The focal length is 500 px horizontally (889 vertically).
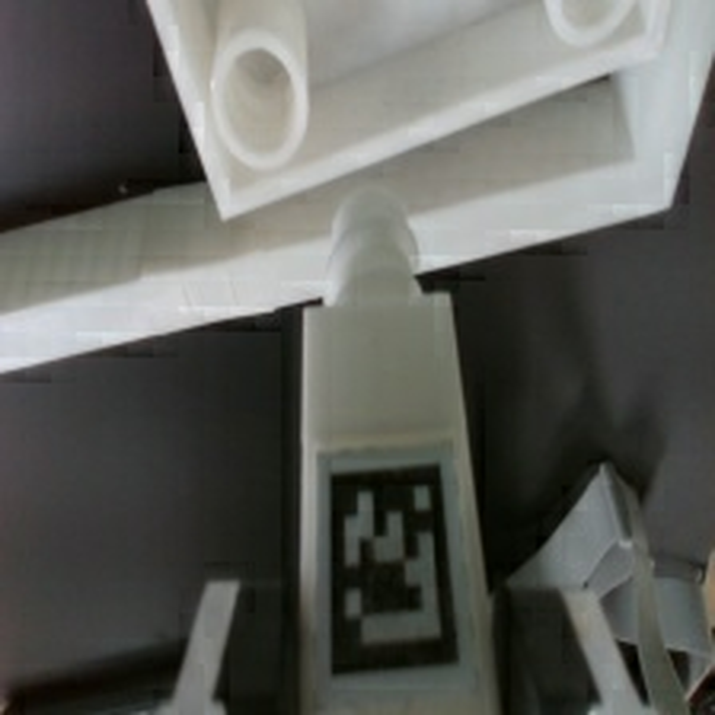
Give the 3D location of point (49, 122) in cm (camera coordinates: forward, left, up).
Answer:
(20.8, 12.9, 5.3)

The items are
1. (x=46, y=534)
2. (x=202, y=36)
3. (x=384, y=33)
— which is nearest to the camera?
(x=202, y=36)

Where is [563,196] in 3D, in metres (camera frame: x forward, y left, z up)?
(0.208, -0.082, 0.036)

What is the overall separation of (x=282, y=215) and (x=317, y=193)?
1.6cm

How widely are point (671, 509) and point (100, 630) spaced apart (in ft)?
1.600

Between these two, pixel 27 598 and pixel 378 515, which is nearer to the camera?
pixel 378 515

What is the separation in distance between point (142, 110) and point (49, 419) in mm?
152

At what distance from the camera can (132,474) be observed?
1.091ft

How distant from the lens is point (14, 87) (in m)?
0.199

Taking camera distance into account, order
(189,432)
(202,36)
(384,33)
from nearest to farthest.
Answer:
(202,36)
(384,33)
(189,432)

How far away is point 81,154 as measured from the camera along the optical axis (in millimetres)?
216

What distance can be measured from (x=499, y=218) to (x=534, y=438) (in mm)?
167

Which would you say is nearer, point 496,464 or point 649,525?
point 496,464

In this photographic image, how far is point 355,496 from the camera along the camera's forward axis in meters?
0.085

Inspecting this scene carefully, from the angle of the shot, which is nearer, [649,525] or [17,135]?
[17,135]

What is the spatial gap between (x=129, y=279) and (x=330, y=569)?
0.543 feet

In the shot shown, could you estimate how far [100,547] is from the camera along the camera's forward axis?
372 mm

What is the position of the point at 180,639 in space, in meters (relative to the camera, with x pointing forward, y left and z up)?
(0.463, 0.167, -0.148)

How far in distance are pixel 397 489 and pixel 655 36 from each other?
0.505 ft

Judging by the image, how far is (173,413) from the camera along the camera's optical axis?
305mm

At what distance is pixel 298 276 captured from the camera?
21.6cm

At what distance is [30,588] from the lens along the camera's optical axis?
394 mm

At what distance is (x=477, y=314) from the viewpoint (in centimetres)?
28.5
